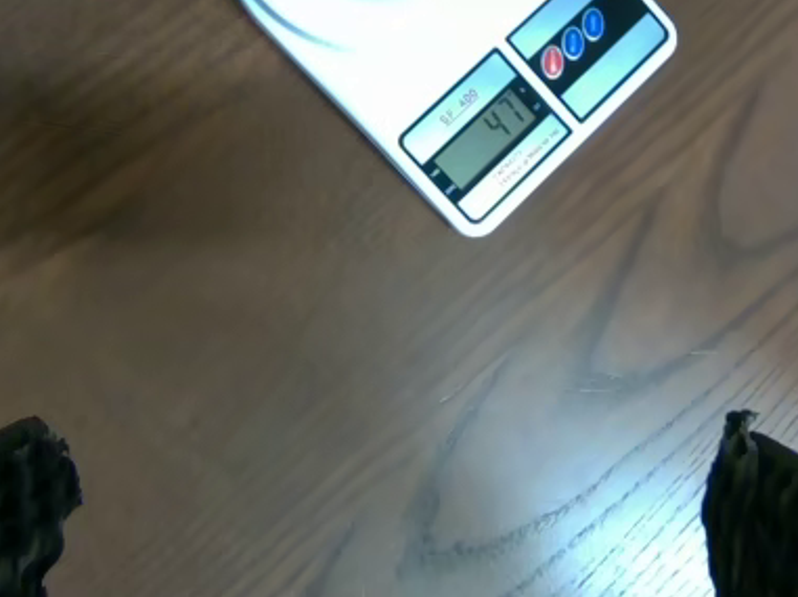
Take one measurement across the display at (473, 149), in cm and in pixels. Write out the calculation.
True span ≈ 5.2 cm
Opposite edges: (446, 175), (523, 104)
Span in the image = √((523 - 446)² + (175 - 104)²) = 105 px
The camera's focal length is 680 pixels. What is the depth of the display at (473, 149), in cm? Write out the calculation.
Depth = focal length × true span / span in the image = 680 × 5.2 / 105 = 33.7 cm
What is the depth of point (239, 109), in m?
0.341
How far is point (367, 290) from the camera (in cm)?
33.2
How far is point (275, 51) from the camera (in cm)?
34.6
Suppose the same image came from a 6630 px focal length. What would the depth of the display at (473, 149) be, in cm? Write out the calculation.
Depth = focal length × true span / span in the image = 6630 × 5.2 / 105 = 328.3 cm
